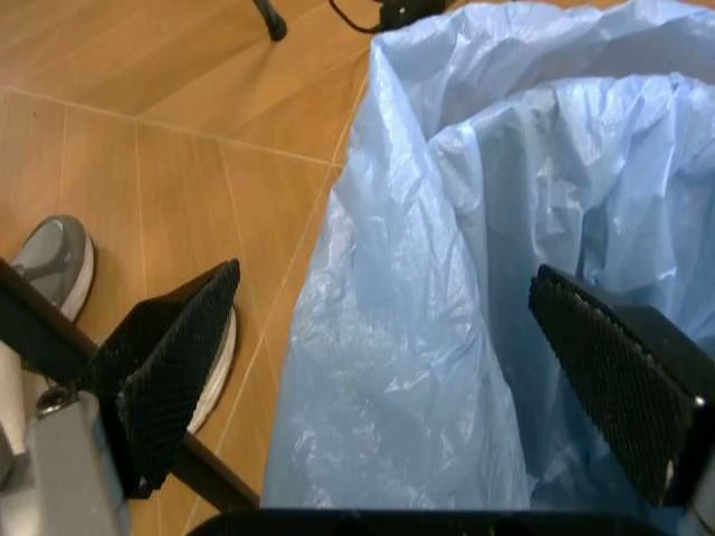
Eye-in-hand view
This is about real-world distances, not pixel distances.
### how far is it the spot at 159,170 to the spot at 158,25
329 mm

### Report the depth difference of the spot at 158,25 with respect to the spot at 199,78.
105 mm

### What's the spatial distance between the spot at 188,221 and the spot at 628,94?
505 mm

### How far is the spot at 628,94 from where the picture was taken?
129 mm

### please estimate depth for the spot at 159,170
563 mm

### Is the spot at 188,221 nearer the camera than the spot at 650,176 is?
no

### depth from camera for the spot at 40,321
161 mm

